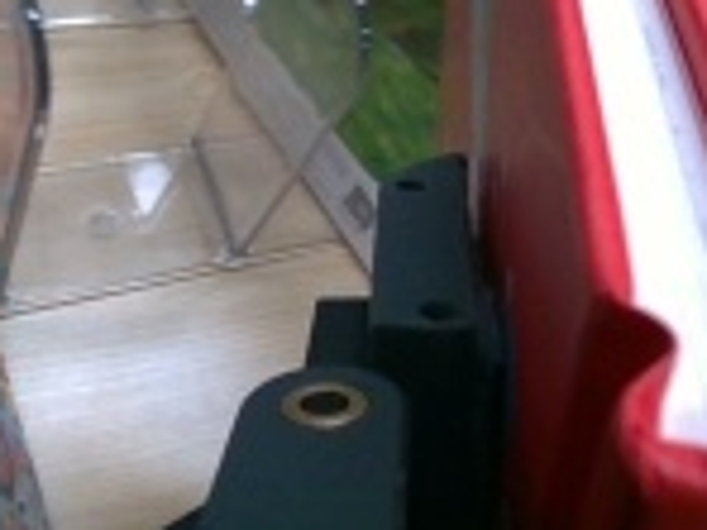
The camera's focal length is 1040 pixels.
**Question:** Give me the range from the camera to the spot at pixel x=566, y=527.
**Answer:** roughly 62 mm

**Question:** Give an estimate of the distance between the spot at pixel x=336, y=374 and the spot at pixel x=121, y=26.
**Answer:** roughly 323 mm

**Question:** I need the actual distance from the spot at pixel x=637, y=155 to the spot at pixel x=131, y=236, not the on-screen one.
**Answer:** roughly 271 mm

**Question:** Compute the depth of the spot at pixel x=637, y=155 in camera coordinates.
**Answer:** roughly 66 mm

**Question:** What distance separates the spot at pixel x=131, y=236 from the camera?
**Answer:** roughly 323 mm

